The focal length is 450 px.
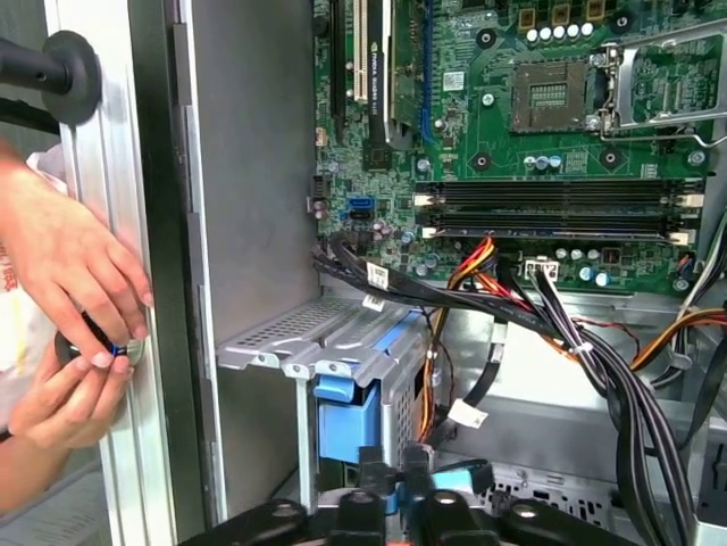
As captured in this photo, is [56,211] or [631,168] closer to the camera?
[631,168]

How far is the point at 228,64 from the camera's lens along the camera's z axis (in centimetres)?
23.4

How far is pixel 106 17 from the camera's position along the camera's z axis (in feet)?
1.294

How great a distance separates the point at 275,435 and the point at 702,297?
0.273 meters

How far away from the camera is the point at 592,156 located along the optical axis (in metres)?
0.266

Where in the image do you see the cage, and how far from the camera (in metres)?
(283, 340), 0.241 metres

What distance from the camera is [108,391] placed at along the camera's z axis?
415 mm

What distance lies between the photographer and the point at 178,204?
0.190 metres

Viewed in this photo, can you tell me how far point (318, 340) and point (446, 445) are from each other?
0.170 m

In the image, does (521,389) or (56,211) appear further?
(56,211)

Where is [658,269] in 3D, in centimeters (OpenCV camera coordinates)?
(17.7, -0.5, 26.6)

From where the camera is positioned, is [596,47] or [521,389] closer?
[596,47]

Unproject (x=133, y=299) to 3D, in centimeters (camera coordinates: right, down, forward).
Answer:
(-21.4, 2.1, 42.2)

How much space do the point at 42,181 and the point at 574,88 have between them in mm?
469

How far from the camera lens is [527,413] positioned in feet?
1.062

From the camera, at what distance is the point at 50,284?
391 millimetres

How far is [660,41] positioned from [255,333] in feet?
0.886

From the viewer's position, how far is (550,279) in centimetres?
25.4
